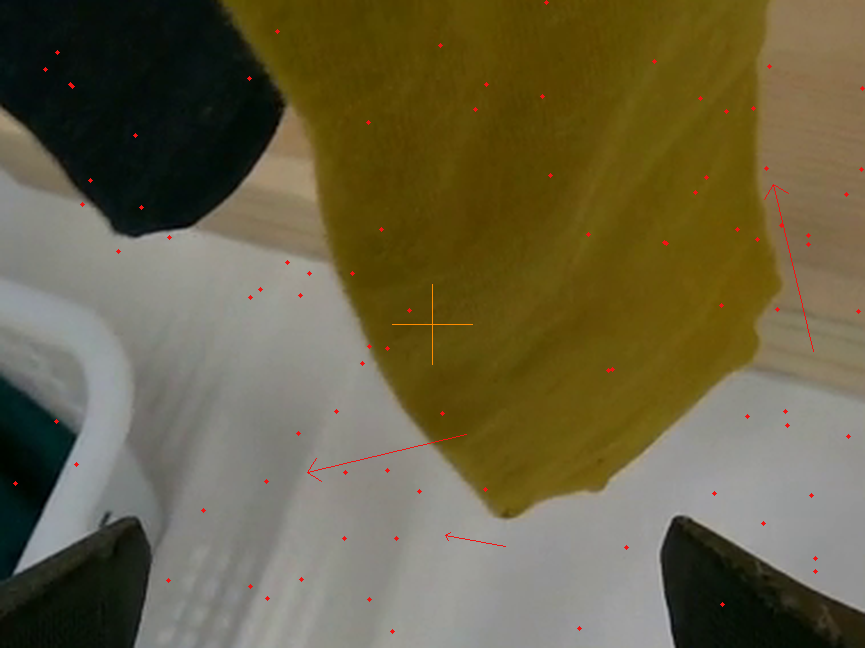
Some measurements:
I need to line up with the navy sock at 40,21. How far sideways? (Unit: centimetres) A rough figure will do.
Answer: left 7
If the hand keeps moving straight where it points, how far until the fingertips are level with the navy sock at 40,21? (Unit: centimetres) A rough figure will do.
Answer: 9
